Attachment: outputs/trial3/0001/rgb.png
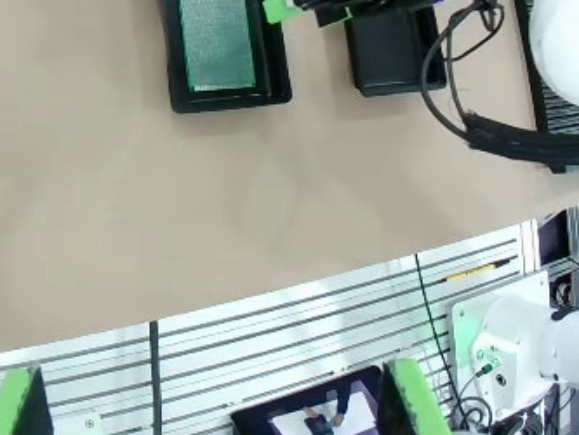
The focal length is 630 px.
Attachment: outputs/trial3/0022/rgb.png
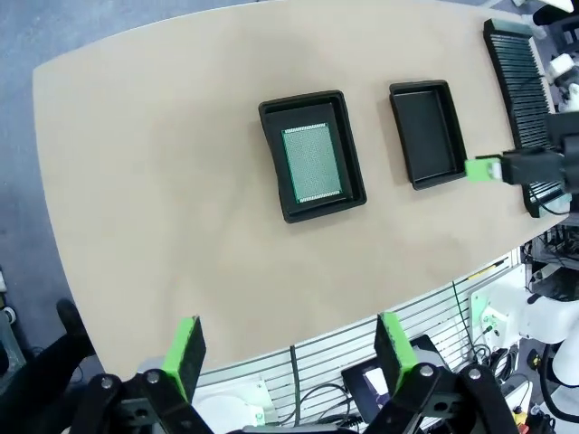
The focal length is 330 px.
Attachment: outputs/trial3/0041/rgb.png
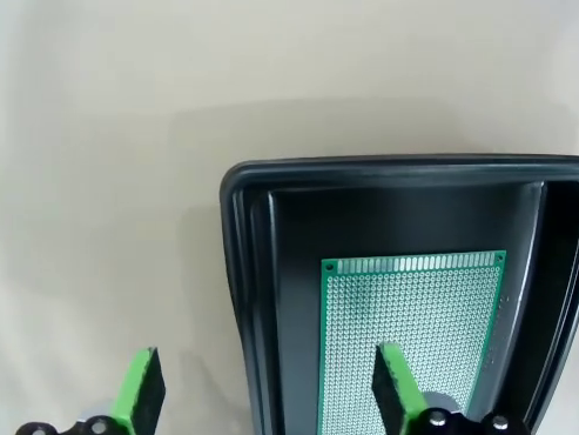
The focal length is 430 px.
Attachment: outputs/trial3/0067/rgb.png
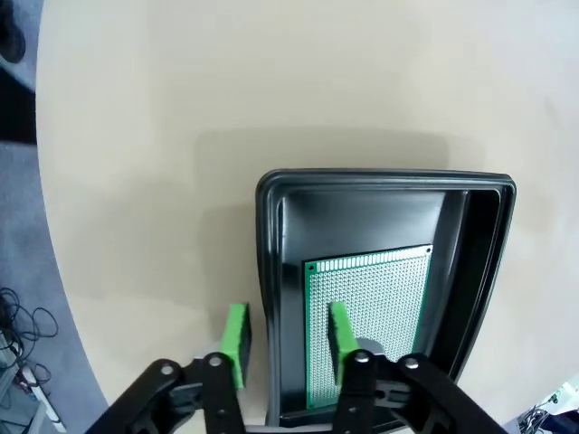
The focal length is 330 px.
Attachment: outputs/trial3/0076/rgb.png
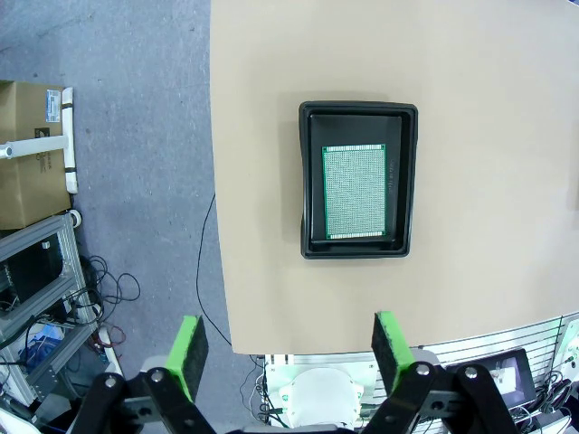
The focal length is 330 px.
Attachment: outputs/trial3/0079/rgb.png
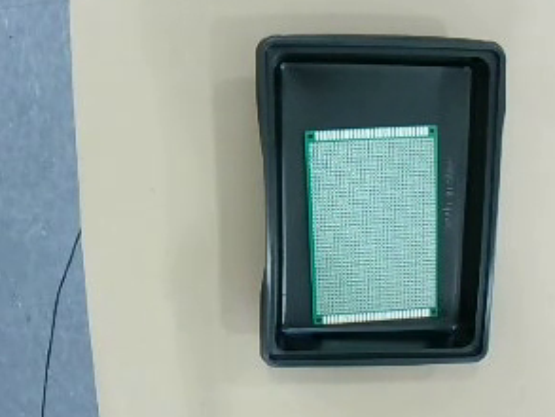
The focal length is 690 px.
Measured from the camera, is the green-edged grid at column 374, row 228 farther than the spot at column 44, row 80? No.
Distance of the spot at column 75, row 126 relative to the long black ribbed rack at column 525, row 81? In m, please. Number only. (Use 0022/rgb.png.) 0.932
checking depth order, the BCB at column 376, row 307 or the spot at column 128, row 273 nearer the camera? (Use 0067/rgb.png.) spot at column 128, row 273
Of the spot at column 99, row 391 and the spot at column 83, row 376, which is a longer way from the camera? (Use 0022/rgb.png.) spot at column 83, row 376
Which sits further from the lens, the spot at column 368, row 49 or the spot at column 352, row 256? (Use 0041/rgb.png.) spot at column 352, row 256
